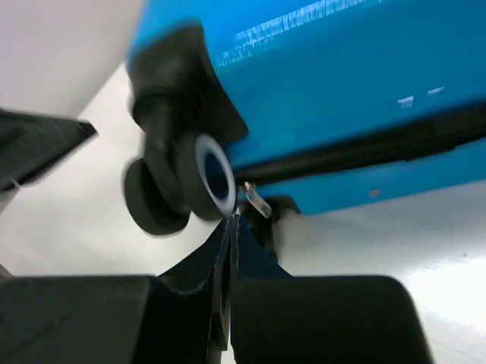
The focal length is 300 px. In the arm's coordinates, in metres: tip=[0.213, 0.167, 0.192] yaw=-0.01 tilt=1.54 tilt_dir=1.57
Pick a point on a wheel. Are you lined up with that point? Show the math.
Wheel: pixel (205, 186)
Going straight down, the gripper lands at: (316, 310)
Gap right in the image ≈ -0.006 m
Gap up in the image ≈ 0.013 m
Image right, in the arm's axes = (cos(yaw), sin(yaw)) = (cos(-0.01), sin(-0.01)) = (1.000, -0.010)
Image up, in the arm's axes = (-sin(yaw), cos(yaw)) = (0.010, 1.000)
Move = gap right * image right + gap up * image up = -0.006 * (1.000, -0.010) + 0.013 * (0.010, 1.000) = (-0.006, 0.013) m
New position = tip + move = (0.213, 0.167) + (-0.006, 0.013) = (0.207, 0.180) m
Distance to move = sqrt((-0.006)^2 + 0.013^2) = 0.014 m
Lined up (within 0.02 m)? 0.014 < 0.02, so yes
